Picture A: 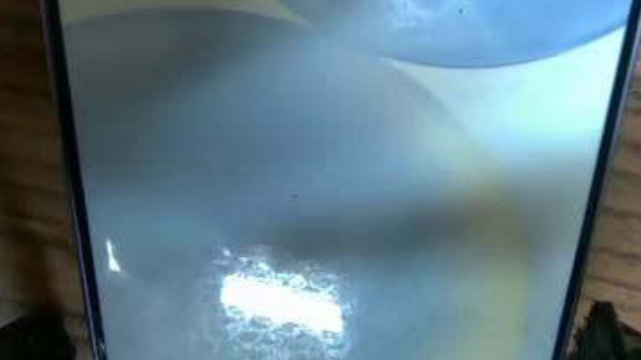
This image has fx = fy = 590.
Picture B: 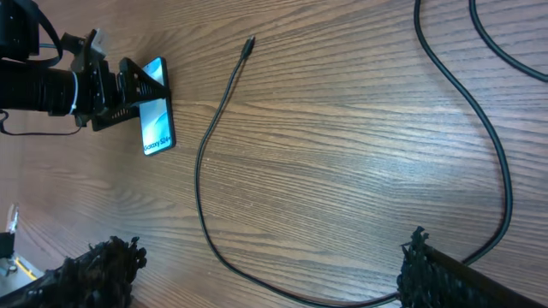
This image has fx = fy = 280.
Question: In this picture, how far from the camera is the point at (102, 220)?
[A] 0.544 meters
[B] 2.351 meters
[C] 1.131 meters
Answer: A

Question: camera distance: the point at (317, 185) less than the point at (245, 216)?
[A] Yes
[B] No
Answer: A

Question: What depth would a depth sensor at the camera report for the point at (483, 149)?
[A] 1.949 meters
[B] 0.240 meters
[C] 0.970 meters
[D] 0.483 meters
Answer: B

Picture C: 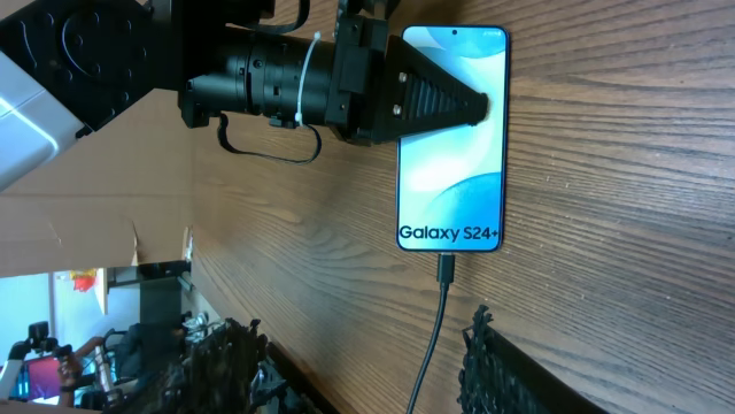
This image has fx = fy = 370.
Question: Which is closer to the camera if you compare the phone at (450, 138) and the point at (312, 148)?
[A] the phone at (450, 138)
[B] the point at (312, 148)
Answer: A

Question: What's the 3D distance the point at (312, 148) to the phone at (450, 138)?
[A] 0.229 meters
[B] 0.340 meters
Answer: A

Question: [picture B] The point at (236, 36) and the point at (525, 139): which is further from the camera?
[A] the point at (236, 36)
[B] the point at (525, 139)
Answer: A

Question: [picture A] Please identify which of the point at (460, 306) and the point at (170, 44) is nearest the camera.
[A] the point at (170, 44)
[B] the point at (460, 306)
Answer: A

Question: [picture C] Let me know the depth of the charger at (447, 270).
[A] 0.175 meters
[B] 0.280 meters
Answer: B

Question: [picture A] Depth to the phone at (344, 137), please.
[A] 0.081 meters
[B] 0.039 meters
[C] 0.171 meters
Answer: A

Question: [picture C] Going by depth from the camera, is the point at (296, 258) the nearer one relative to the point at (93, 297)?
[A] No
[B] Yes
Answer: B

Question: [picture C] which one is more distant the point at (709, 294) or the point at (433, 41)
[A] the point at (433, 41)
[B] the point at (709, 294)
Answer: A

